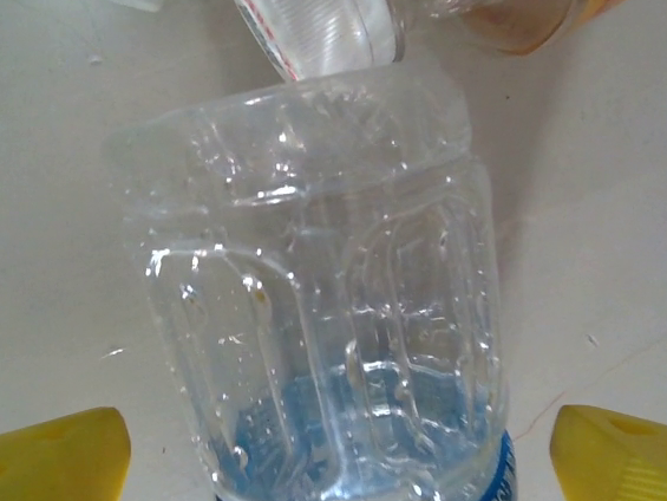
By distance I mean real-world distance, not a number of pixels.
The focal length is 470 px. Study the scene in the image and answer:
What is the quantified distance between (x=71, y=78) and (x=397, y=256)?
0.269 ft

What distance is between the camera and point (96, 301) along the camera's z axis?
0.373ft

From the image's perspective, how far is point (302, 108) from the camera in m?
0.101

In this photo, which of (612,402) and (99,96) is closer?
(99,96)

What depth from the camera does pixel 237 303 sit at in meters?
0.104

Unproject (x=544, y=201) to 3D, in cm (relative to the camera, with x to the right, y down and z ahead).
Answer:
(5.8, -1.3, 12.8)

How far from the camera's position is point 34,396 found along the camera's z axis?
11.8 cm

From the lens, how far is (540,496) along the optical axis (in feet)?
0.525

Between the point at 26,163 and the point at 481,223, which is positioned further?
the point at 481,223

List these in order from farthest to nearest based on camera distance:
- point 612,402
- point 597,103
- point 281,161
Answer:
point 612,402
point 597,103
point 281,161

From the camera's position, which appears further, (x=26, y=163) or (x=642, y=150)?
(x=642, y=150)

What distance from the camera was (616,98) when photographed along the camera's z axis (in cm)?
12.3

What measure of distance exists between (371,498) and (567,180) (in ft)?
0.321

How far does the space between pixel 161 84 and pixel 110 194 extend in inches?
1.09

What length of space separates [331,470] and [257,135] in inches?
2.73

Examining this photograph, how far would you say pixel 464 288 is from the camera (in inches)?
4.86

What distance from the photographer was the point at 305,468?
0.080m

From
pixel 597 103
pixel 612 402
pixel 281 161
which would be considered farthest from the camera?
pixel 612 402

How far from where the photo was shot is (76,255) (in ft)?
0.361

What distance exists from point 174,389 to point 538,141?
4.63 inches

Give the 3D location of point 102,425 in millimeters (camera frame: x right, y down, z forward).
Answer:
(-43, 33, 85)

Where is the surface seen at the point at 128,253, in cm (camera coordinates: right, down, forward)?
(-5.0, 0.1, 11.2)
